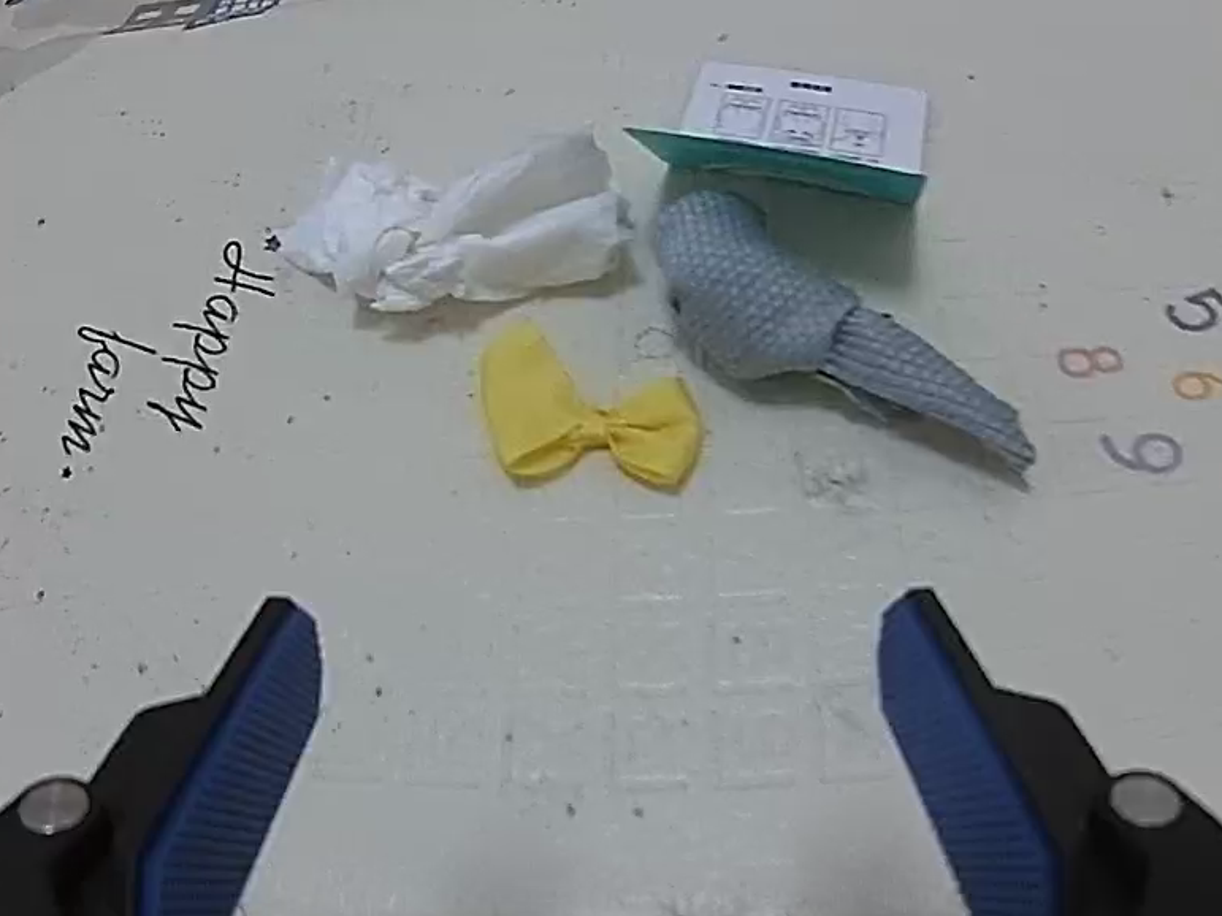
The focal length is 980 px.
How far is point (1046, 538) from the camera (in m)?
0.24
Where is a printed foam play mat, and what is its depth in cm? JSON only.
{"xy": [591, 759], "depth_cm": 22.6}
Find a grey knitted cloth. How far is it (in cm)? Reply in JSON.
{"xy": [788, 324], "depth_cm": 26.5}
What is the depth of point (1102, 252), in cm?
29.6
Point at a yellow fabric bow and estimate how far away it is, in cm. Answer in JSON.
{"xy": [591, 422], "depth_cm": 27.8}
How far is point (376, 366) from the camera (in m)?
0.31
